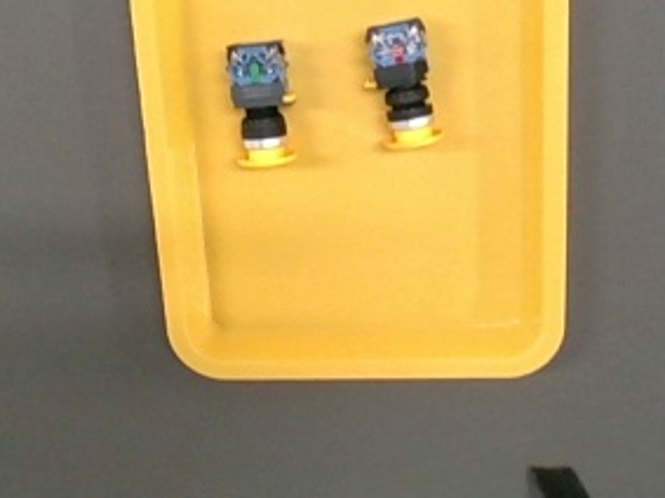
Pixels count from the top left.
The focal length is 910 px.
Question: Pixel [59, 304] — depth (inches)? Roughly is fine. Format: JSON
Answer: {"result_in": 26}

Question: Locate a yellow tray and estimate the distance from the camera (inches). Format: JSON
Answer: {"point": [355, 294], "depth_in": 25}

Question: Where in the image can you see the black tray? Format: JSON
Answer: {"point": null}

